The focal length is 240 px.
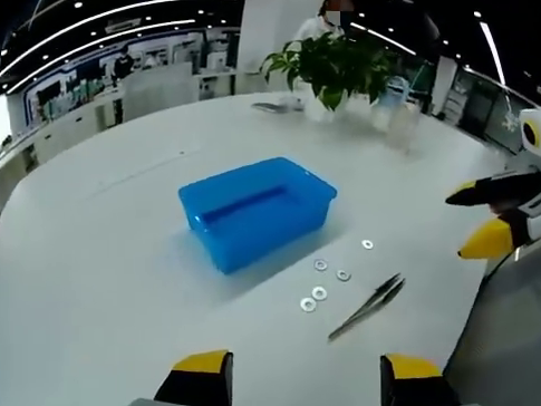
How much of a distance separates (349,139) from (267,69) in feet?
1.13

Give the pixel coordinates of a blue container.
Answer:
(257, 211)

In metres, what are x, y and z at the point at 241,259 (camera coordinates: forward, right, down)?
(0.244, -0.031, 0.059)

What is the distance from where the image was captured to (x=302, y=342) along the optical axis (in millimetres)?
183

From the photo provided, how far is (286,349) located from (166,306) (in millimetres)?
130

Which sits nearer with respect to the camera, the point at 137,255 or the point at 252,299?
the point at 252,299

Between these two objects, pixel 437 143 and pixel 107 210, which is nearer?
pixel 107 210

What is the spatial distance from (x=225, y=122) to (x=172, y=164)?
0.29 m

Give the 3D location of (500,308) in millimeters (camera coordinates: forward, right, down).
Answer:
(173, 298, 126)

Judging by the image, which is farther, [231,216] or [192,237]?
[231,216]

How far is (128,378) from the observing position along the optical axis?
14.3 centimetres

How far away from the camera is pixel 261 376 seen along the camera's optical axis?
0.16 metres

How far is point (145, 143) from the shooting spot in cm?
57.6

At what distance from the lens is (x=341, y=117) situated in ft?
2.63

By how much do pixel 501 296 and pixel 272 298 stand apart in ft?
1.04

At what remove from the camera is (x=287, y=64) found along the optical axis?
24.25 inches

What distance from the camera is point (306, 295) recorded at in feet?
0.74

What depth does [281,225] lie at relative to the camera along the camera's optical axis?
0.26 meters
